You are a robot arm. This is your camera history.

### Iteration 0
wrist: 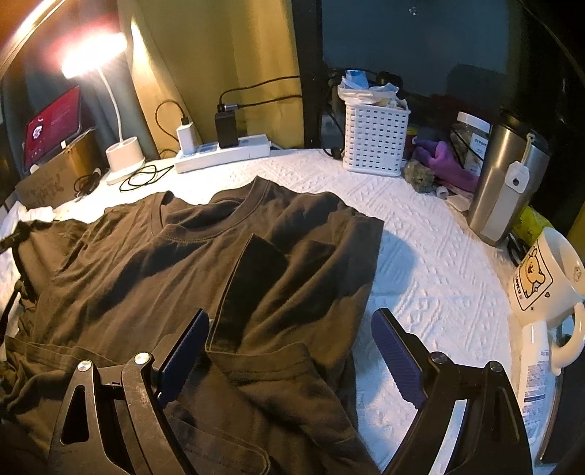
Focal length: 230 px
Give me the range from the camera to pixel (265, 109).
about 36.0 cm
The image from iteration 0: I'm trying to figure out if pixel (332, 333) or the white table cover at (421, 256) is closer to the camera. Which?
pixel (332, 333)

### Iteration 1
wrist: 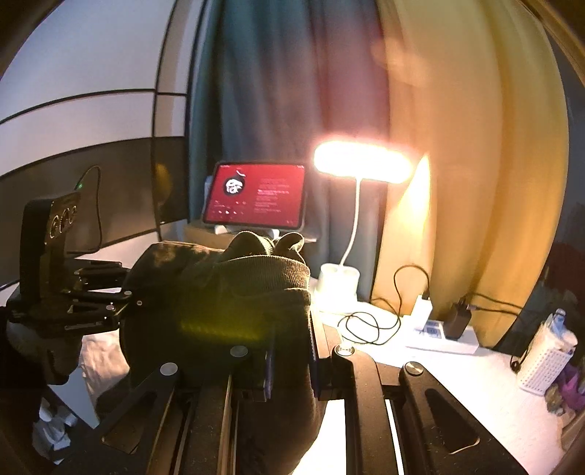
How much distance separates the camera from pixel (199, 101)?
about 45.8 cm
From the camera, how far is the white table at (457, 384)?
about 27.6 cm
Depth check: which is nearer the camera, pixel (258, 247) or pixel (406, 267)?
pixel (258, 247)
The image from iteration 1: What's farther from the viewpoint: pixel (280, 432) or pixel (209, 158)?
pixel (209, 158)
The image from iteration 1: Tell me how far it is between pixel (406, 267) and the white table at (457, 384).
about 26.5 cm
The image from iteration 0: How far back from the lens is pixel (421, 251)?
about 21.5 cm
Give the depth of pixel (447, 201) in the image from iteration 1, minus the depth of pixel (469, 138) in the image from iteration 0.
7.2 cm
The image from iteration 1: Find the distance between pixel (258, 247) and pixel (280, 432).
about 10.1 cm
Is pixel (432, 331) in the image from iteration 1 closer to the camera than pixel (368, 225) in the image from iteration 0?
no
